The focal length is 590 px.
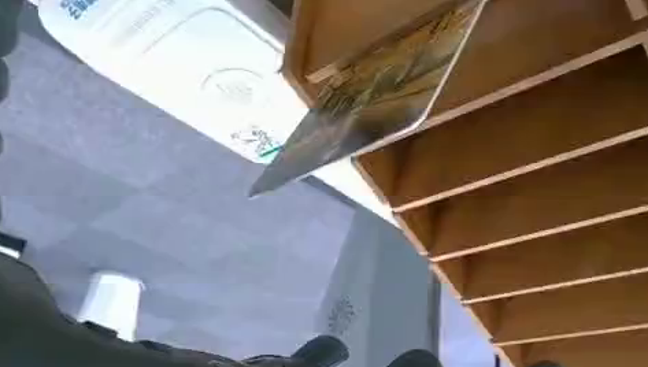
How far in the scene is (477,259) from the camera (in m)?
0.245

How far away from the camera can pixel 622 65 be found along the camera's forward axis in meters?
0.177

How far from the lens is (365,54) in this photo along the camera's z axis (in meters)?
0.193

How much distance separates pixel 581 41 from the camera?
0.159 metres

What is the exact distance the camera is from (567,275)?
0.693 ft

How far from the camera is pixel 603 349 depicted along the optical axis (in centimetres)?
24.2

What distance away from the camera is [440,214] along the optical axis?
0.241 metres

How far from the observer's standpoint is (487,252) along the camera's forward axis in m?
0.244

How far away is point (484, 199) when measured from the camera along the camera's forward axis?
0.227 metres
